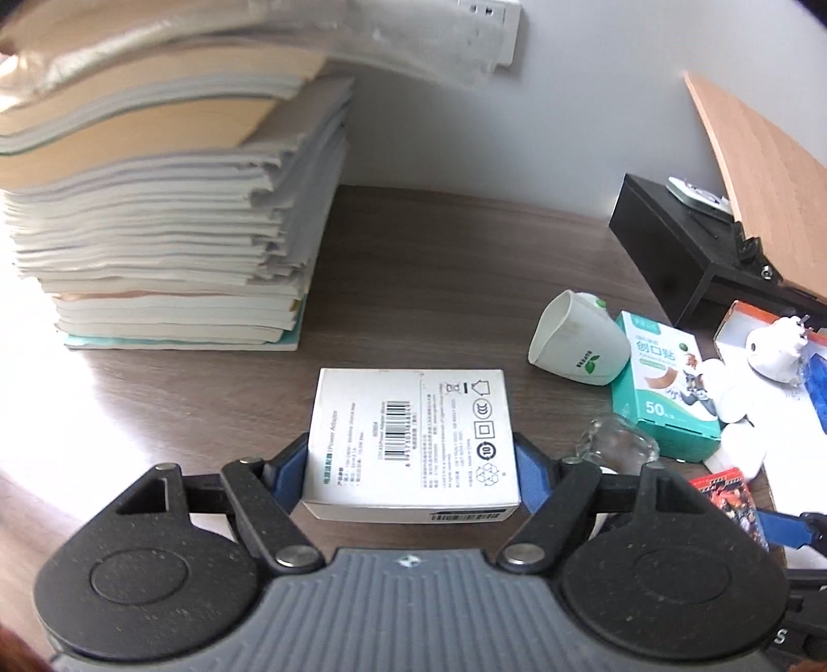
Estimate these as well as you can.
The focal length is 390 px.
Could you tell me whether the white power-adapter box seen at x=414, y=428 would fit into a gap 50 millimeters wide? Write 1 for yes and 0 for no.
0
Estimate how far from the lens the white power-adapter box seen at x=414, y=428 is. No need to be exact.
138 millimeters
